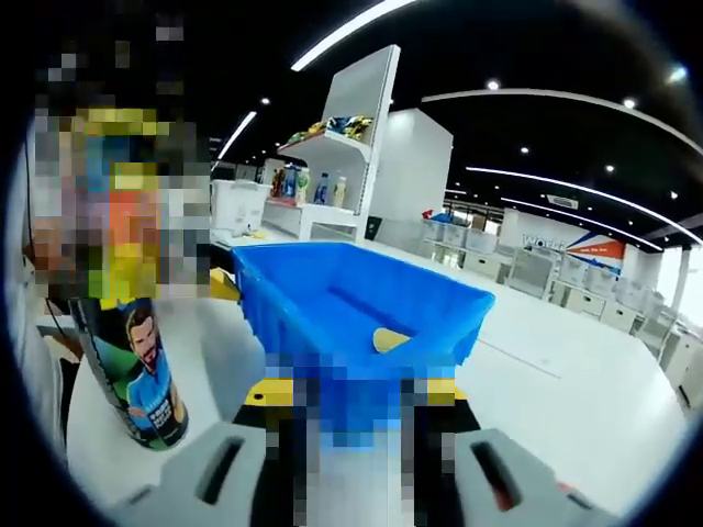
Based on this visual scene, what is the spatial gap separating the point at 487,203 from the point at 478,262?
396.8 cm

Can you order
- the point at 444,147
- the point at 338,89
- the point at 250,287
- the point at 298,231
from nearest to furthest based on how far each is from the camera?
the point at 250,287
the point at 298,231
the point at 338,89
the point at 444,147

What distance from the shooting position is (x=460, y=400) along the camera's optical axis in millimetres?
71

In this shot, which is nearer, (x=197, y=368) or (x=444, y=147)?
(x=197, y=368)

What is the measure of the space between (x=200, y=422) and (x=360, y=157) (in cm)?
124.8

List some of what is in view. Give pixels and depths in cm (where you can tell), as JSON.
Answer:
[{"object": "blue box", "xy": [352, 296], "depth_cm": 29.9}, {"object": "chip container", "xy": [137, 368]}]

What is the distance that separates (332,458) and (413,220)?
3043 millimetres

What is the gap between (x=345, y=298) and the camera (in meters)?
0.302

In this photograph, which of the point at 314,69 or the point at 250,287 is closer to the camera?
the point at 250,287

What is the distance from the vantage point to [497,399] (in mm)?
211

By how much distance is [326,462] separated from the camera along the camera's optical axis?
4.91 inches

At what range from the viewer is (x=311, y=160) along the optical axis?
4.765 feet

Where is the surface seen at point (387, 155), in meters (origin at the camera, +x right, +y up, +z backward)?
(0.321, 1.451, -2.822)

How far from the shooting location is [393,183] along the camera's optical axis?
9.105ft

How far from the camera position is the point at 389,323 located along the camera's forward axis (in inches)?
9.78

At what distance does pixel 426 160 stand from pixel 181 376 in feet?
10.875

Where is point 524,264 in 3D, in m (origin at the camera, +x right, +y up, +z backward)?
(1.516, 0.008, -1.799)

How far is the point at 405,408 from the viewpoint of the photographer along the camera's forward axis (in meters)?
0.071
